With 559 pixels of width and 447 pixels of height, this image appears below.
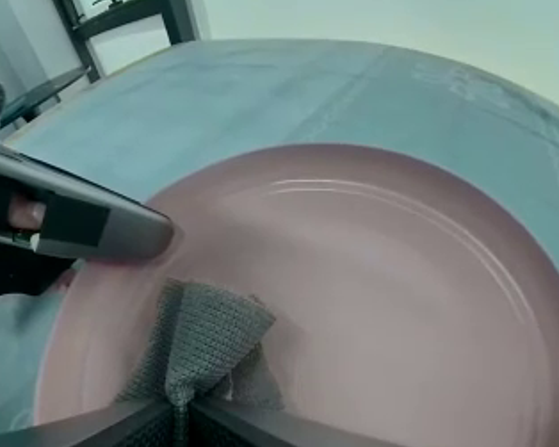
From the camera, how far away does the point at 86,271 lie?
0.371 ft

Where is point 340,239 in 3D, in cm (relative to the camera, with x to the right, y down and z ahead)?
(3.8, 0.9, 17.2)

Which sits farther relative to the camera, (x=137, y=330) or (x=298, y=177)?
(x=298, y=177)

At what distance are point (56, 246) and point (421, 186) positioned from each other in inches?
8.14

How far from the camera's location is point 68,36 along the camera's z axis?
48.49 inches

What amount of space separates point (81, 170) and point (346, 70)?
400 mm

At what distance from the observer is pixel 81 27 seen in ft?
4.049

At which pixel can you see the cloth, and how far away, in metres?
[200, 332], 0.099 metres

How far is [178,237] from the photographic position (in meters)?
0.158

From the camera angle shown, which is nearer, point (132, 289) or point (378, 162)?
point (132, 289)

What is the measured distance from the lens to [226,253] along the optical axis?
0.536ft

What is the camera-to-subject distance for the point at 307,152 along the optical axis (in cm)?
17.9

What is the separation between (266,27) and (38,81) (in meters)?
1.611

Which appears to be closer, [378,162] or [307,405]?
[307,405]

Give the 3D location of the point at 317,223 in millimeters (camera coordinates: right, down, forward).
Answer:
(24, 0, 175)

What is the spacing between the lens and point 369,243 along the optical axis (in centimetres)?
17.3

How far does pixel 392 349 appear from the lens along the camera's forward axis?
13.7cm

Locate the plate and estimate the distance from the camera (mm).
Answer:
(417, 292), 155 mm

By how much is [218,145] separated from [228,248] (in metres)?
0.140
